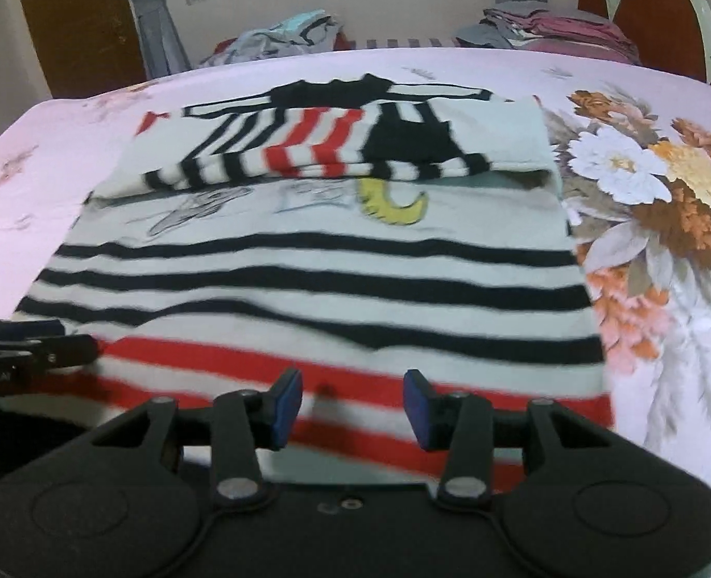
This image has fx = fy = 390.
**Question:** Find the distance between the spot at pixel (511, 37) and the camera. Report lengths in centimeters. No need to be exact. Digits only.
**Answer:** 92

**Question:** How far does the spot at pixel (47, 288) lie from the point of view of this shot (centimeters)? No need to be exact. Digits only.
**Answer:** 26

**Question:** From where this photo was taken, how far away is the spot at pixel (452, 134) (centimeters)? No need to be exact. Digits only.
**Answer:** 32

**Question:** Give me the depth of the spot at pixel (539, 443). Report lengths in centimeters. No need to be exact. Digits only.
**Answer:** 7

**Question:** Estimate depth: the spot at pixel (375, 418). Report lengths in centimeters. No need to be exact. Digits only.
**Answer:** 17

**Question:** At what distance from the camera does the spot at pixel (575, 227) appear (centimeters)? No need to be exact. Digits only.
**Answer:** 25

